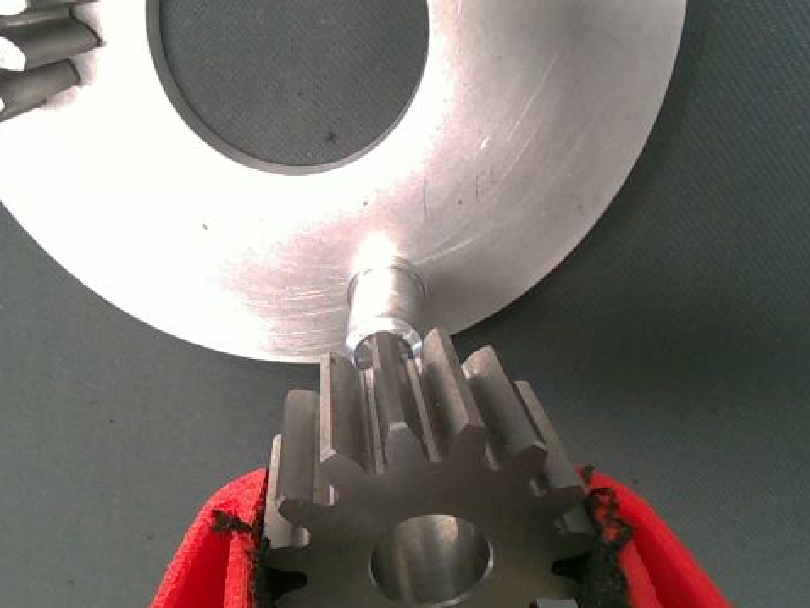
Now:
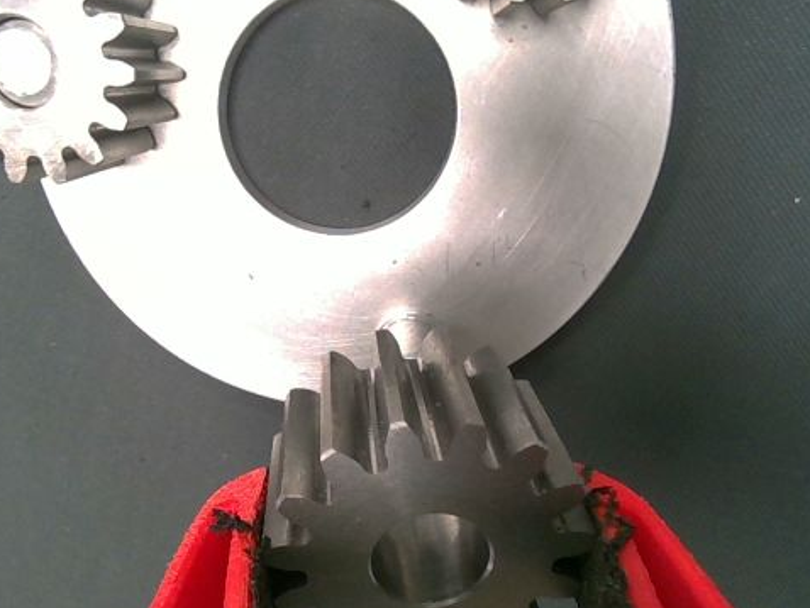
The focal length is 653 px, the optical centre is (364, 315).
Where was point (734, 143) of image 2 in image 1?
[757, 46]
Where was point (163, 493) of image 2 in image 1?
[138, 454]
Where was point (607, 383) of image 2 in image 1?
[606, 323]
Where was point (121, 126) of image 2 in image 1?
[19, 65]
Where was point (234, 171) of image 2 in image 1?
[175, 107]
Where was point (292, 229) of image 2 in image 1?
[248, 171]
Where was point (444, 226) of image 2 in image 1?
[420, 159]
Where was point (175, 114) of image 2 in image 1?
[97, 41]
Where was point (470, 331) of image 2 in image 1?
[453, 277]
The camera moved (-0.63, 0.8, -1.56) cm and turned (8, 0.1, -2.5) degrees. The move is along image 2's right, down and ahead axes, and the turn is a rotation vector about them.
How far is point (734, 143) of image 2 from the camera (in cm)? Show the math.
In image 1: (757, 46)
Lens distortion: small
Without the rotation = (757, 46) rotated by (-8, -0.1, 2.5) degrees = (747, 164)
Disparity in y = 164 - 143 = 21 px
Pixels from centre = 164 - 315 = -151 px
Depth = (focal length · move down - pixels from centre · move ahead) / disparity = (653 · 0.8 - (-151) · (-1.56)) / 21 = (522.4 - 235.56) / 21 = 286.84 / 21 = 13.7 cm
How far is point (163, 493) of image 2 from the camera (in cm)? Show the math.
In image 1: (138, 454)
Lens distortion: small
Without the rotation = (138, 454) rotated by (-8, -0.1, 2.5) degrees = (120, 542)
Disparity in y = 542 - 493 = 49 px
Pixels from centre = 542 - 315 = 227 px
Depth = (focal length · move down - pixels from centre · move ahead) / disparity = (653 · 0.8 - 227 · (-1.56)) / 49 = (522.4 - (-354.12)) / 49 = 876.52 / 49 = 17.9 cm
